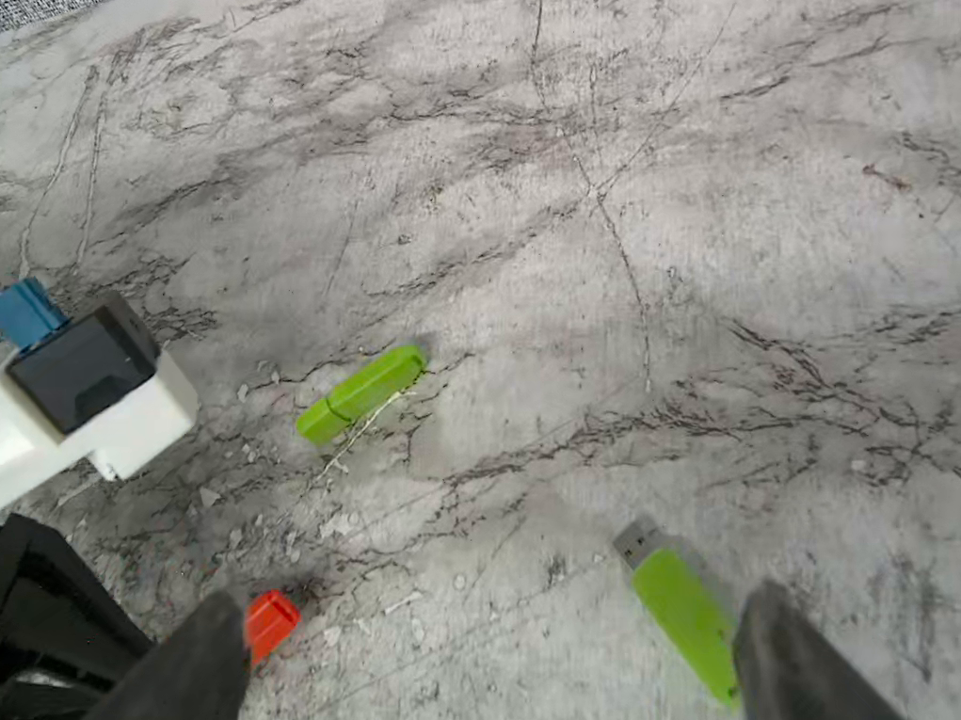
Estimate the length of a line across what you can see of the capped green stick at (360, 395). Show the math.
Real size ≈ 6.4 cm
Opposite edges: (303, 437), (422, 352)
Apparent size = √((422 - 303)² + (437 - 352)²) = 146 px
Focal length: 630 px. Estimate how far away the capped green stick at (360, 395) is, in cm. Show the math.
Depth = focal length · real size / apparent size = 630 · 6.4 / 146 = 27.6 cm
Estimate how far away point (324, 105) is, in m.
0.416
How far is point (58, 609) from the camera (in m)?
0.208
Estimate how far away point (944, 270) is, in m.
0.241
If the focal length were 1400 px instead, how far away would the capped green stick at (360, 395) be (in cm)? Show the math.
Depth = focal length · real size / apparent size = 1400 · 6.4 / 146 = 61.4 cm
